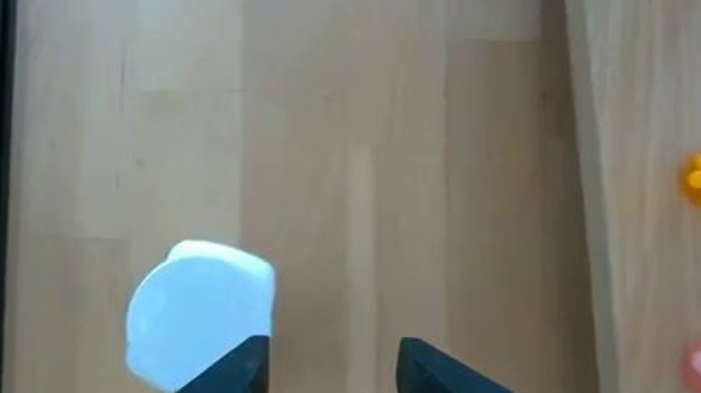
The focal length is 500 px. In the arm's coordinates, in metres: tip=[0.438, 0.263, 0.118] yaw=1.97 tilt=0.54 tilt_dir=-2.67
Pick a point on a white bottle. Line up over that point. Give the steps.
White bottle: at (204, 294)
Where the gripper would land: (325, 364)
Error right in the picture ≈ -0.034 m
Error up in the picture ≈ 0.019 m
Picture right, in the arm's axes = (cos(yaw), sin(yaw)) = (cos(1.97), sin(1.97)) = (-0.389, 0.921)
Picture up, in the arm's axes = (-sin(yaw), cos(yaw)) = (-0.921, -0.389)
Move = error right · picture right + error up · picture up = -0.034 · (-0.389, 0.921) + 0.019 · (-0.921, -0.389) = (-0.004, -0.039) m
Goal = tip + move = (0.438, 0.263) + (-0.004, -0.039) = (0.434, 0.224) m
Length of the move = √((-0.004)² + (-0.039)²) = 0.039 m
Lined up before moving (within 0.02 m)? 0.039 ≥ 0.02, so no
